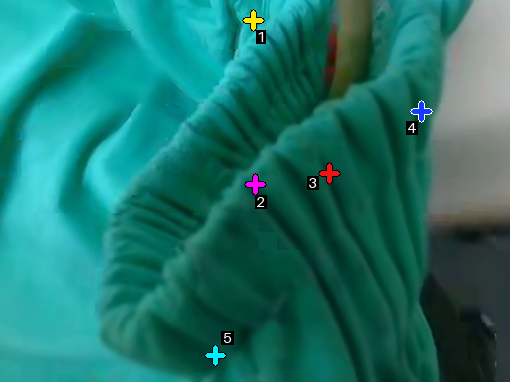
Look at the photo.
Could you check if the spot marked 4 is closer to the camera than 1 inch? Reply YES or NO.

NO

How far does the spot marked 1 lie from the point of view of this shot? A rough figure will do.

4 inches

